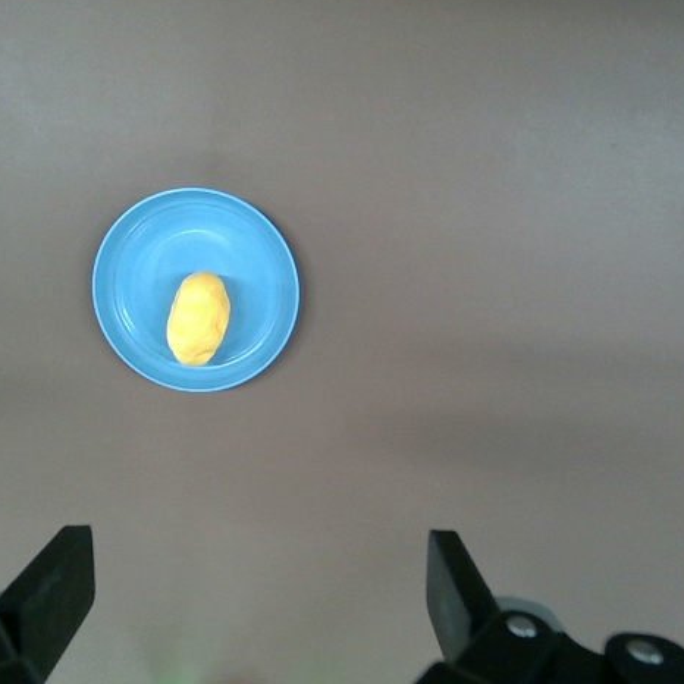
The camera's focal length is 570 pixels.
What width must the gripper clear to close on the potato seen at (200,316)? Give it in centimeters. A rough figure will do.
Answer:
To fit around the potato seen at (200,316), the fingers should spread 5 centimeters.
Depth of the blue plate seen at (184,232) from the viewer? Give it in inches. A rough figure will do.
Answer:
The depth of the blue plate seen at (184,232) is 22 inches.
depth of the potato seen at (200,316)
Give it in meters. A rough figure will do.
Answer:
The estimated depth of the potato seen at (200,316) from the camera is 0.52 meters.
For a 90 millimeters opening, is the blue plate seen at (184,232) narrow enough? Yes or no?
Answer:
no
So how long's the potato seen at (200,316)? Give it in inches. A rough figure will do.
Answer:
The longest visible dimension of the potato seen at (200,316) is 3 inches.
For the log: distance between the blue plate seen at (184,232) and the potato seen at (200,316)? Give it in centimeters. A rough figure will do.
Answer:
Going straight from the blue plate seen at (184,232) to the potato seen at (200,316) covers 9 centimeters.
